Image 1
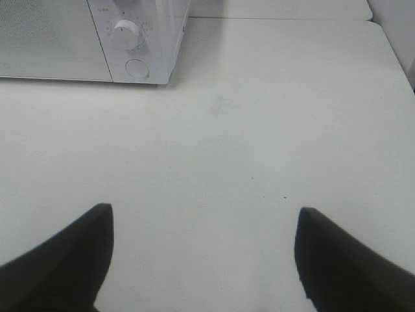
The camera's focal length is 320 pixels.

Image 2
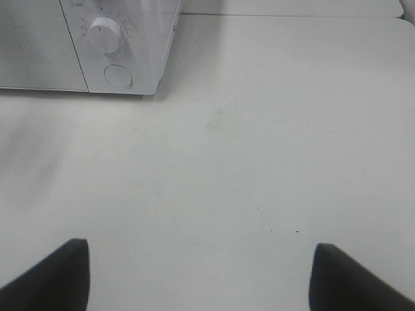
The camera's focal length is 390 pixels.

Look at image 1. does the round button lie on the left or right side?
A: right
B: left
B
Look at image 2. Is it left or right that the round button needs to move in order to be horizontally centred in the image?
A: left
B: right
B
